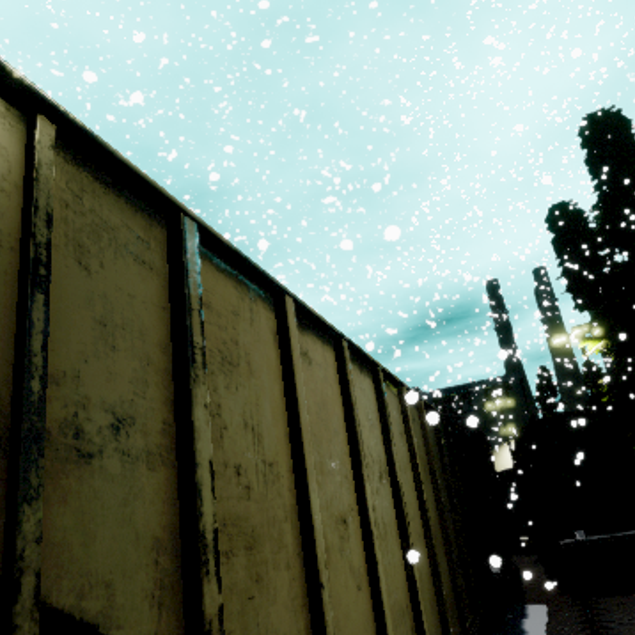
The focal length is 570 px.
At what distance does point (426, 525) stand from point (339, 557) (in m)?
2.86

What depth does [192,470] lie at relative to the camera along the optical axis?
2182mm

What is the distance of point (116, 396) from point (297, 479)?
59.7 inches

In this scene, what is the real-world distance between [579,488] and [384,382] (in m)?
14.2

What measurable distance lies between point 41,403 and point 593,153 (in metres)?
25.4

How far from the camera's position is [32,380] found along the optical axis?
63.3 inches

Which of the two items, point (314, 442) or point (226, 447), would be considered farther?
point (314, 442)

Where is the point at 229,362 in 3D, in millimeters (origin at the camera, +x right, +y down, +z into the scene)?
(-431, 225, 2835)

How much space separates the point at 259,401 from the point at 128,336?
1078mm

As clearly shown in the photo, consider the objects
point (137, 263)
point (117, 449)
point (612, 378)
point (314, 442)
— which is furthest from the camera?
point (612, 378)

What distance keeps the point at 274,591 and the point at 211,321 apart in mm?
1306

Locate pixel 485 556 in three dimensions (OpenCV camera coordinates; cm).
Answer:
(320, 453, 1073)

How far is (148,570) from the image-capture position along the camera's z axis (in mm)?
1921

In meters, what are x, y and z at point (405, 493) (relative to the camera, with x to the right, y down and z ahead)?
(0.90, 1.80, 5.77)

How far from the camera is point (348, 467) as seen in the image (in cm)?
422

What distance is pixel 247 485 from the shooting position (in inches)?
106

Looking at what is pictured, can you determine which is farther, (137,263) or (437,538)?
(437,538)

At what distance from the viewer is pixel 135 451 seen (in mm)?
2007

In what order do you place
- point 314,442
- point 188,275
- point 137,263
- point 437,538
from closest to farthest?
point 137,263
point 188,275
point 314,442
point 437,538

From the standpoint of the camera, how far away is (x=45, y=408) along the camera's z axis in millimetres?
1624

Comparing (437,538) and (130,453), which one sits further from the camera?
(437,538)

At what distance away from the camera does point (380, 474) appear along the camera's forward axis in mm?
5036

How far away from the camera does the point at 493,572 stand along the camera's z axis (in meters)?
12.0
